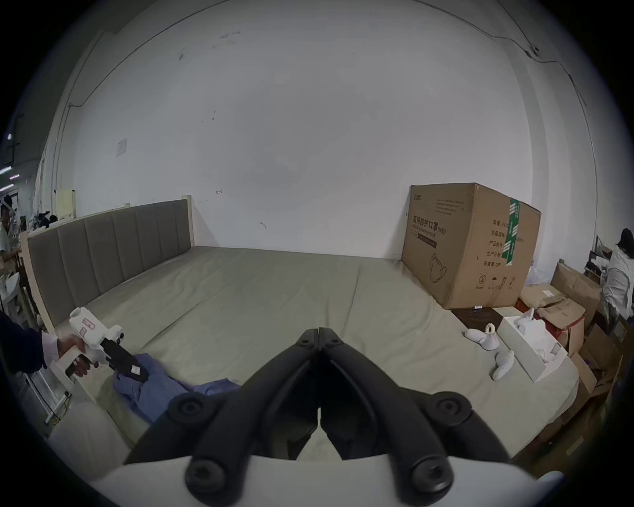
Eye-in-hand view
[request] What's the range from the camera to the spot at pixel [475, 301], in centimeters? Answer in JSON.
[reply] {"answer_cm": 59.6}
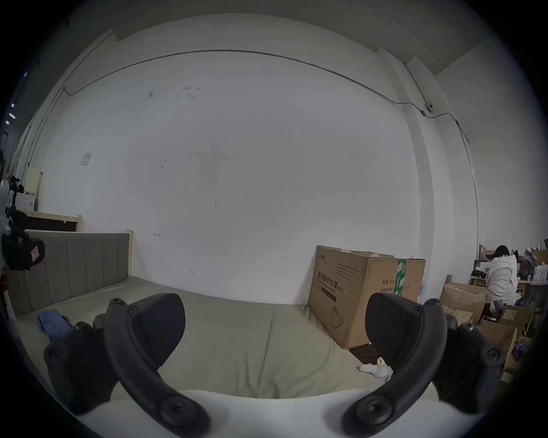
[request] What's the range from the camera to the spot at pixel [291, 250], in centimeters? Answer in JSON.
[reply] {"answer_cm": 121.3}
